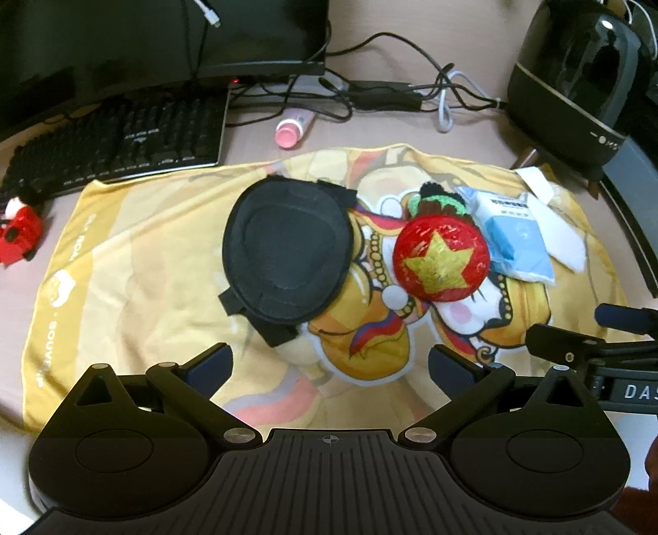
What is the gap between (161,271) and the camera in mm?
245

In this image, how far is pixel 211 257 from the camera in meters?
0.257

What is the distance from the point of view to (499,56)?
0.386 meters

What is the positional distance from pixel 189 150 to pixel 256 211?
0.143m

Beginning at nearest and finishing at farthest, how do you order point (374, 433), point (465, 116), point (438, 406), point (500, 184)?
point (374, 433)
point (438, 406)
point (500, 184)
point (465, 116)

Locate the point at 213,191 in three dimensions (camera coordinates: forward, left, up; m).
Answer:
(0.289, 0.120, 0.080)

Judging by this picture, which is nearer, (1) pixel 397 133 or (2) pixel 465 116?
(1) pixel 397 133

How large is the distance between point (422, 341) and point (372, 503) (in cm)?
20.1

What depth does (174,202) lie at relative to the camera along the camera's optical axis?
29.1 centimetres

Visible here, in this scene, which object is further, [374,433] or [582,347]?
[582,347]

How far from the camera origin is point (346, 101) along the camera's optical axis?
1.361 ft

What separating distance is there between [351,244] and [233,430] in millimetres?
201

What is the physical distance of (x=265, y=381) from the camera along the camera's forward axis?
0.205 metres

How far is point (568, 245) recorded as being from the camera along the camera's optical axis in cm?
27.7

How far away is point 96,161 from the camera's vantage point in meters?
0.285

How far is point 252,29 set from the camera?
0.842 ft

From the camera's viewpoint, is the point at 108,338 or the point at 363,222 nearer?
the point at 108,338

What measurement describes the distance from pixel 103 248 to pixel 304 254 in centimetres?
20.5

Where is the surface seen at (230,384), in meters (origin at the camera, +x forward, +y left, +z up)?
(0.201, 0.072, -0.081)

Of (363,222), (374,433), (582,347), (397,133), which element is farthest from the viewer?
(397,133)

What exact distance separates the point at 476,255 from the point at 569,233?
18.5 centimetres

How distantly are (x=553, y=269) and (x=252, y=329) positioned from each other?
1.039 ft

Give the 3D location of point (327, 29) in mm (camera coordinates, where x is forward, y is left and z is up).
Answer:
(261, 5, 263)
